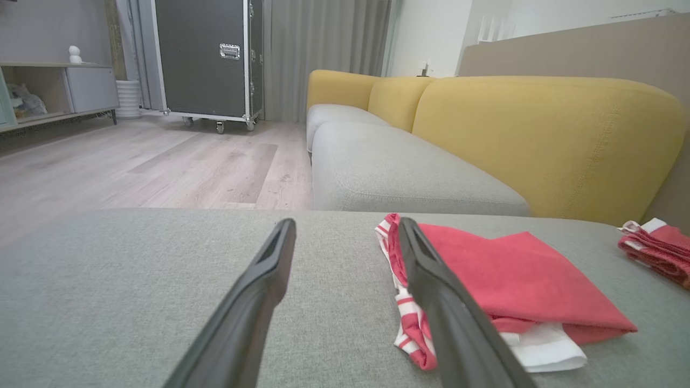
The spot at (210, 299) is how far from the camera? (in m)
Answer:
0.222 m
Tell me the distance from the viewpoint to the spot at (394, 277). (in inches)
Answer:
10.2 in
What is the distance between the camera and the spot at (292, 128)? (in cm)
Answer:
305.0 cm
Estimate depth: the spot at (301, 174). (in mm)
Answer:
1673 mm
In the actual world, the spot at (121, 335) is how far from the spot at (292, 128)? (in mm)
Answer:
3064 mm
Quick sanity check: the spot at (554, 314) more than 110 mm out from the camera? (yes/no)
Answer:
Yes
